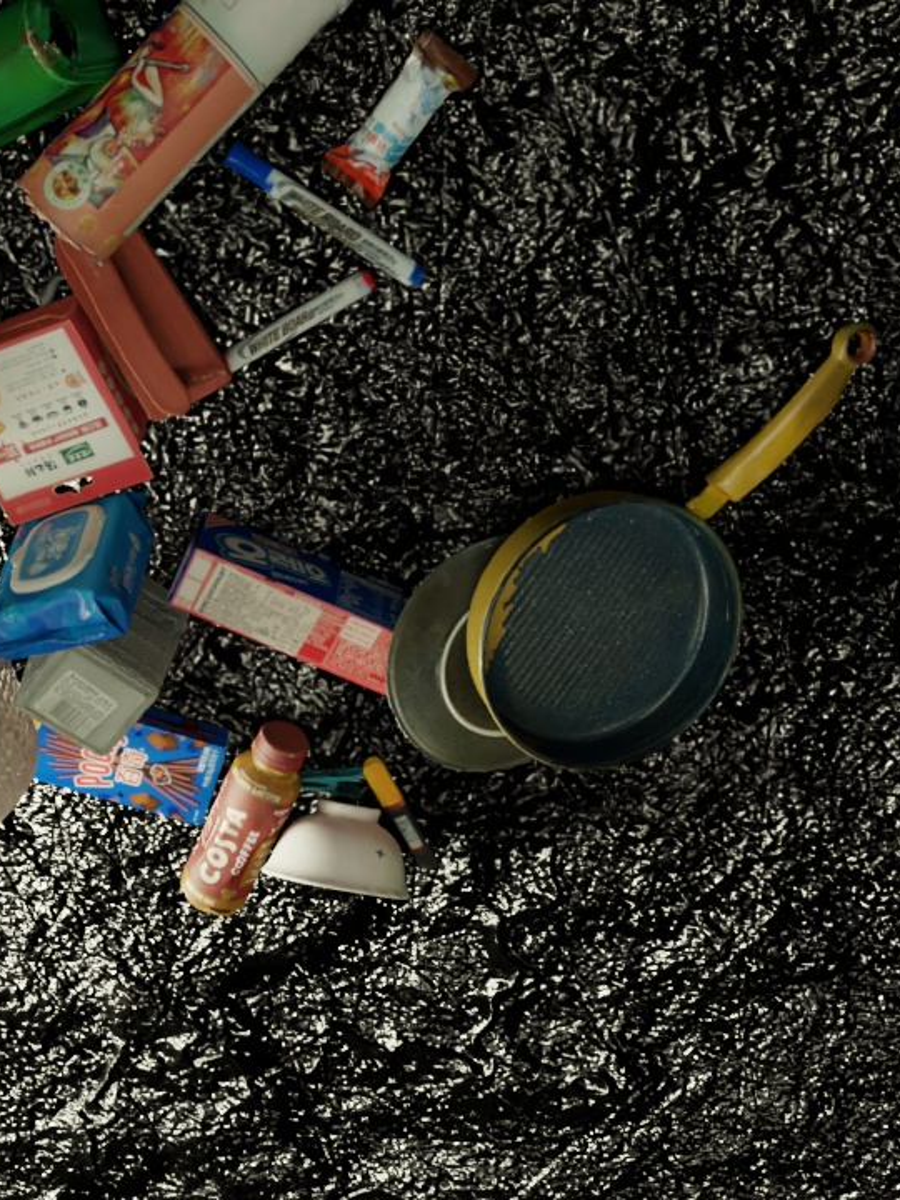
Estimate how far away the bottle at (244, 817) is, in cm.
120.8
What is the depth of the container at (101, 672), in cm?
110.2
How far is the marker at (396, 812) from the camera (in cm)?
122.3
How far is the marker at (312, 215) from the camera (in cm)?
96.8
